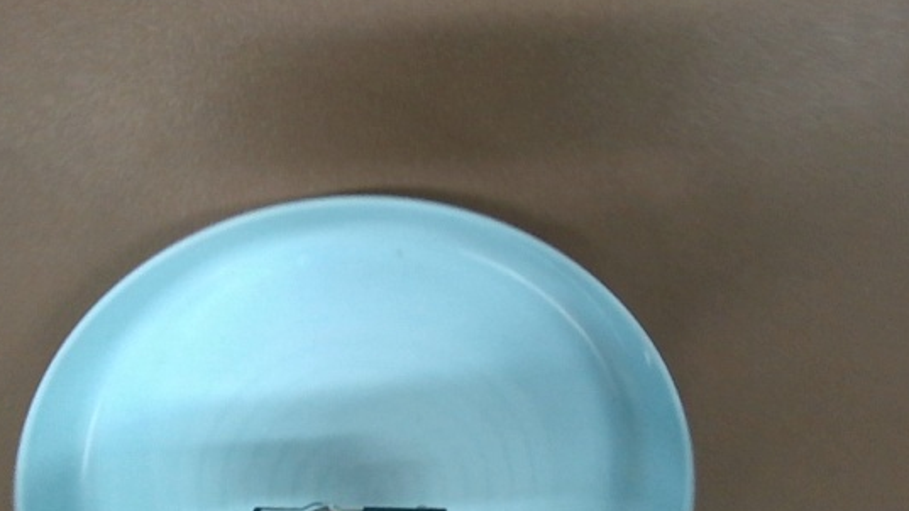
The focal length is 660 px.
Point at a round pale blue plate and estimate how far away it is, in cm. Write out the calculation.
Position in the image: (344, 351)
Edge pixels: (24, 432), (674, 391)
Span in pixels = sqrt((674 - 24)^2 + (432 - 391)^2) = 651 px
True span: about 17.0 cm
Distance from the camera = focal length * true span / span in pixels = 660 * 17.0 / 651 = 17.2 cm
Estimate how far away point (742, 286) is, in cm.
18.9
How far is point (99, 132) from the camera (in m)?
0.161
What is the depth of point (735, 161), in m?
0.178
